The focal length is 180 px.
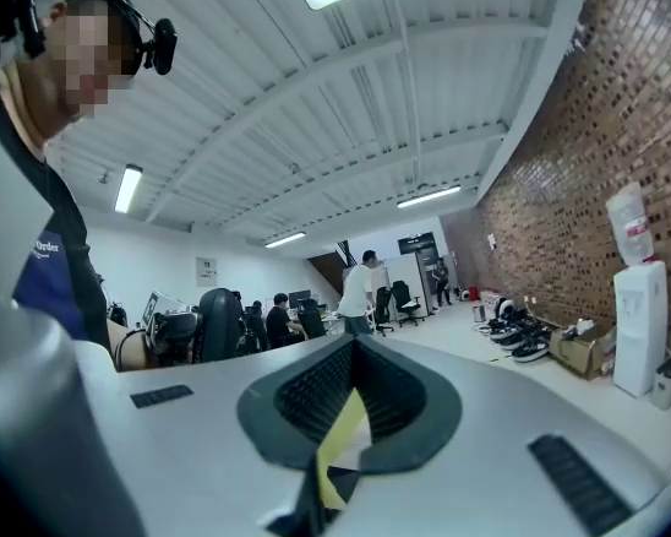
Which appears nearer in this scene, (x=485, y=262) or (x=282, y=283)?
(x=485, y=262)

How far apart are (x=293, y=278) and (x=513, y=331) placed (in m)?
5.507

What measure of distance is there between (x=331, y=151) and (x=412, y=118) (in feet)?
3.610

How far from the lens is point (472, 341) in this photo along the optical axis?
2351 millimetres

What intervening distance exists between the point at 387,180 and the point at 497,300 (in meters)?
3.177

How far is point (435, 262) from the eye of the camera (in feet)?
16.560

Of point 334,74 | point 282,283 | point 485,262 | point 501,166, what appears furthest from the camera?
point 282,283

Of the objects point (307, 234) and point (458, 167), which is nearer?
point (458, 167)

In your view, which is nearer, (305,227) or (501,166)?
(501,166)

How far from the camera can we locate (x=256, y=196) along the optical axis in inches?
117.69

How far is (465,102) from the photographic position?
1.285 m

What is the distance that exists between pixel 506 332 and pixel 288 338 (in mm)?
3197

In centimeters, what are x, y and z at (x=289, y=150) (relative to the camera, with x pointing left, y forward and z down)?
(60.6, 202.1, -145.8)

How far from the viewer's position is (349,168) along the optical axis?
2.466 metres

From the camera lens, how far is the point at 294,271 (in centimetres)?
593.9

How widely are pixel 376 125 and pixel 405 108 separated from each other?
1.297 feet

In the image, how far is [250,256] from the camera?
15.369 feet

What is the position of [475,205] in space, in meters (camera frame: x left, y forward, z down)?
(-3.201, 3.372, -1.380)

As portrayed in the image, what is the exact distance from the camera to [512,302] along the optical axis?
8.248 feet

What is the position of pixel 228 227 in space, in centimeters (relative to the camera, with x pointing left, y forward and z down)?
(235.2, 372.5, -83.9)

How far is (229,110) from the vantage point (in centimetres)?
129.7

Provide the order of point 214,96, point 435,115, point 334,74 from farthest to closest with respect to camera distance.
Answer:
point 435,115 > point 214,96 > point 334,74

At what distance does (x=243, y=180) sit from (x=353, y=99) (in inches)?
76.17
